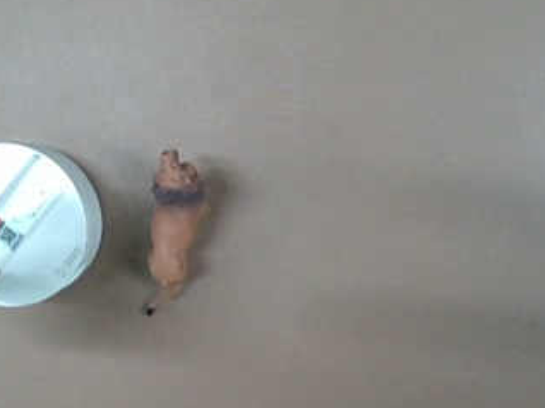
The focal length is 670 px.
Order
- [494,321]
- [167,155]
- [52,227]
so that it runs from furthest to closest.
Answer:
[494,321] → [52,227] → [167,155]

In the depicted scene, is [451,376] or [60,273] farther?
[451,376]

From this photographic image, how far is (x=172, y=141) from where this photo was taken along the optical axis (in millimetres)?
489

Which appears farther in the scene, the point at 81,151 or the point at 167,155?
the point at 81,151

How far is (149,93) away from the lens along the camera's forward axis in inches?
19.14

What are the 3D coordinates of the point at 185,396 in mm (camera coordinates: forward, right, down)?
(508, -67, 150)

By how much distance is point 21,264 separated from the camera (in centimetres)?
46.9

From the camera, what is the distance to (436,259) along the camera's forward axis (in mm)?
490

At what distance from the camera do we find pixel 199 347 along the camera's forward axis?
1.654 ft

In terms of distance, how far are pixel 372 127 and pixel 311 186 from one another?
0.061m

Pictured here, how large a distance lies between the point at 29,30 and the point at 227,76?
147 mm

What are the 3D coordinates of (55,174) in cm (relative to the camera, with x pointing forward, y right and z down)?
(46.0, -15.1, -2.1)

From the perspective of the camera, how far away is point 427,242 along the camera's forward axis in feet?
1.606

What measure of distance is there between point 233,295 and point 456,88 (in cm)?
22.0

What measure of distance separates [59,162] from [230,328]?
175mm

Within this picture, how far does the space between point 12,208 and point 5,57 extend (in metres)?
0.112

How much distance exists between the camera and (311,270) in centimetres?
49.5

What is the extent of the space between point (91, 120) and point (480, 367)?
0.344m

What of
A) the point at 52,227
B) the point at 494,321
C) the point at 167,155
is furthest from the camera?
the point at 494,321

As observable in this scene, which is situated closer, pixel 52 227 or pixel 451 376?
pixel 52 227

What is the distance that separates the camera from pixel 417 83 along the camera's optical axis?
0.478 metres

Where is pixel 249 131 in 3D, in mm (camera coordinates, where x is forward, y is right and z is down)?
(487, -17, -52)

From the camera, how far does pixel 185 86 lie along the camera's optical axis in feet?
1.590
